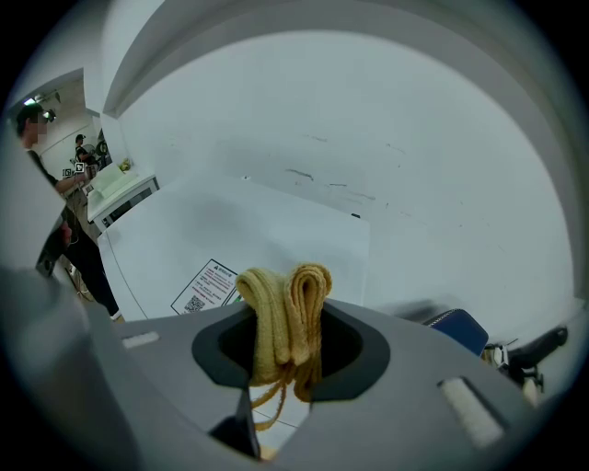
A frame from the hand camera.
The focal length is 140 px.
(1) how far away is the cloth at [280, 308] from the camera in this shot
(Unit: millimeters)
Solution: 71 millimeters
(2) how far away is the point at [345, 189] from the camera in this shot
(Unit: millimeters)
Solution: 330 millimeters
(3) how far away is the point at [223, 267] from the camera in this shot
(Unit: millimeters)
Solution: 141 millimeters
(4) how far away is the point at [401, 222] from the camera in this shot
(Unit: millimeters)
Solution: 312 millimeters
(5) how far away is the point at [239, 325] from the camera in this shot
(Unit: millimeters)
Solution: 61 millimeters
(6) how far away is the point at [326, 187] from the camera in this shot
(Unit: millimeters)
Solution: 349 millimeters
